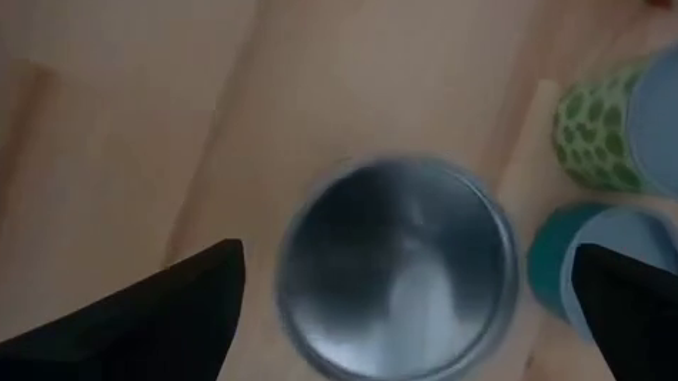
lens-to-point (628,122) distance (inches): 6.7
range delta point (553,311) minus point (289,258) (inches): 3.4
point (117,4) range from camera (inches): 8.2
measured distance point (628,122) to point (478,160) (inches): 2.7
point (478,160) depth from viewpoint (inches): 8.8
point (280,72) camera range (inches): 8.5
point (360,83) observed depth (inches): 8.5
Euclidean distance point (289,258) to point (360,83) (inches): 4.5
